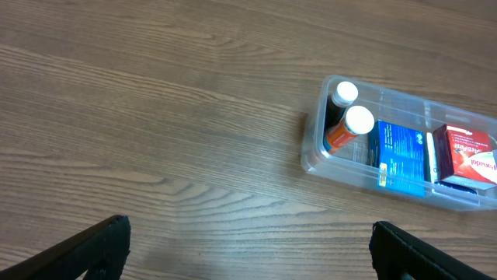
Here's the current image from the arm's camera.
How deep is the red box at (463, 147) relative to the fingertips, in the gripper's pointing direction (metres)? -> Around 0.267 metres.
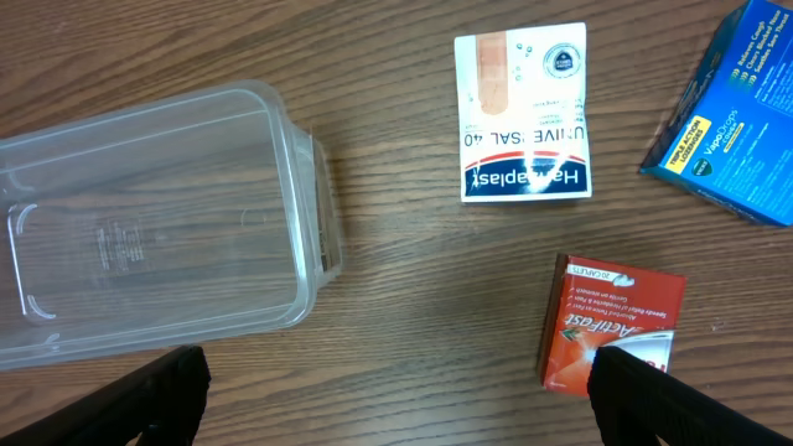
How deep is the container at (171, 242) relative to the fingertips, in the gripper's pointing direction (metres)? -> Around 0.221 metres.
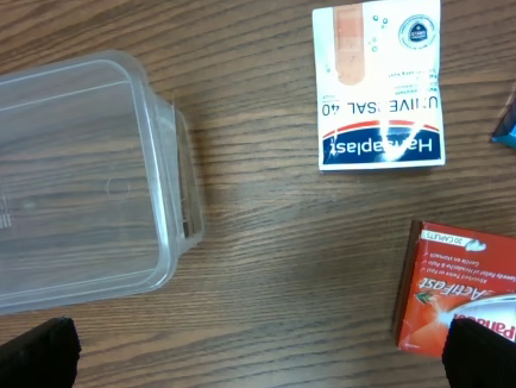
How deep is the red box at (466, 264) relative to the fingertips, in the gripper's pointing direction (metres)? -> Around 0.135 metres.
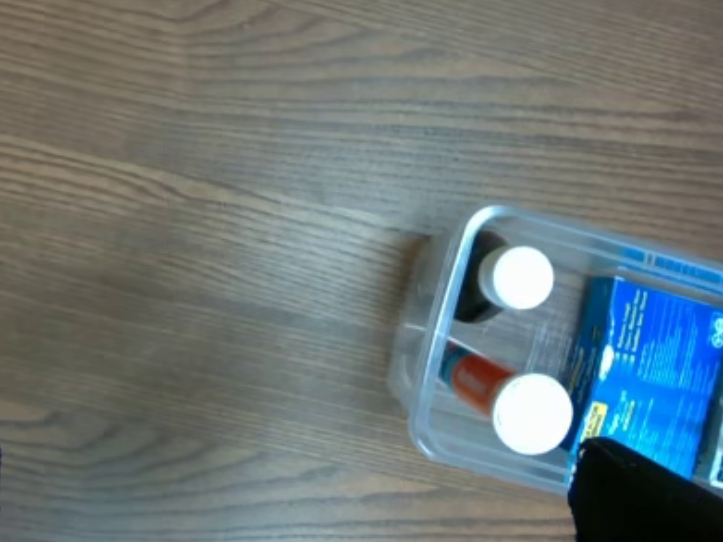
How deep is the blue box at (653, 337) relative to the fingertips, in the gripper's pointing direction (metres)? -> Around 0.235 metres.
